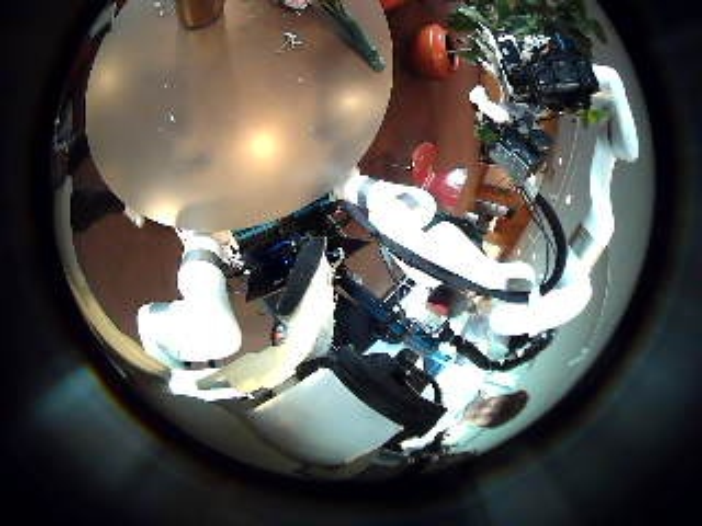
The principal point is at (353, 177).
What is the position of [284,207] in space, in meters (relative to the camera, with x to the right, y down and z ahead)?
(-0.169, 0.071, 0.384)

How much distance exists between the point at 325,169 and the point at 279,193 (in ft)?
0.440

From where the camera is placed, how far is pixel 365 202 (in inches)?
17.90

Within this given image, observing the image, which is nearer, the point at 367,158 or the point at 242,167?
the point at 242,167

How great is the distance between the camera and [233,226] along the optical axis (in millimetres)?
311

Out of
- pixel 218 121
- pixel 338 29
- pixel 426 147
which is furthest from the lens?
pixel 426 147

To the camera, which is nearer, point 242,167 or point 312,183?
point 242,167

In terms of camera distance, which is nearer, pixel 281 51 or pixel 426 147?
pixel 281 51

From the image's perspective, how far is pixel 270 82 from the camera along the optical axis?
0.297 meters

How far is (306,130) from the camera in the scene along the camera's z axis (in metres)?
0.378

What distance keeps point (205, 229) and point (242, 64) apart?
350 millimetres

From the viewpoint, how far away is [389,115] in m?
1.660

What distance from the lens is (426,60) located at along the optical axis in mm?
1397

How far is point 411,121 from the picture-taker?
192.7cm

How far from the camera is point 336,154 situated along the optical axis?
0.449m

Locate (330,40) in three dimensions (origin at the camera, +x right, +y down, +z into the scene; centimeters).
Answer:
(-6.0, -35.6, 34.9)

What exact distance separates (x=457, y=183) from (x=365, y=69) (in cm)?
137.3

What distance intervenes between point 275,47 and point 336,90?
0.186 metres

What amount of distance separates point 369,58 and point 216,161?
0.480 metres

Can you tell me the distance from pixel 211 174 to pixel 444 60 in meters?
2.011

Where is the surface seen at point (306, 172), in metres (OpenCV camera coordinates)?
(-0.117, -0.014, 0.402)

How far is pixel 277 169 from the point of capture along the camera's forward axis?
355 millimetres

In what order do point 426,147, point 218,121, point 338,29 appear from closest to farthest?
point 218,121
point 338,29
point 426,147
